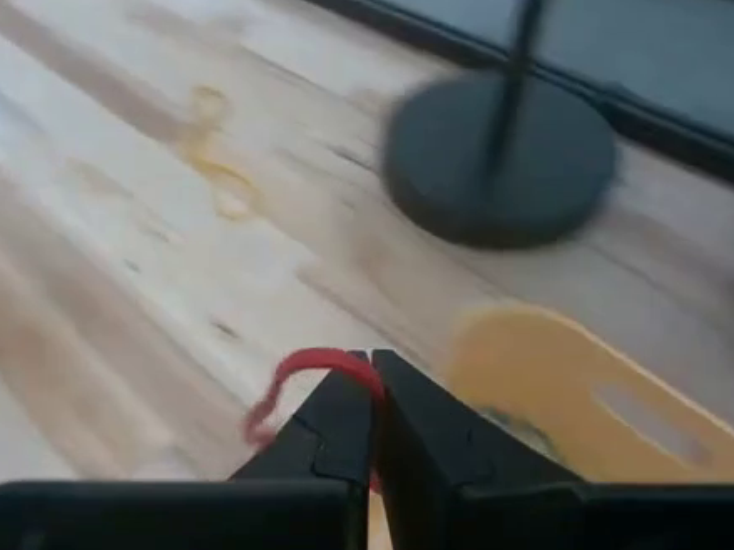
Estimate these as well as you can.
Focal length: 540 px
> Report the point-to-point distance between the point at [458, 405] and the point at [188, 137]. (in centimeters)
36.9 cm
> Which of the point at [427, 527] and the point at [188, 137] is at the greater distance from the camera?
the point at [188, 137]
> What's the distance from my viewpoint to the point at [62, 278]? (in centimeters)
31.6 cm
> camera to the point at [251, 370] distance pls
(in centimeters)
28.5 cm
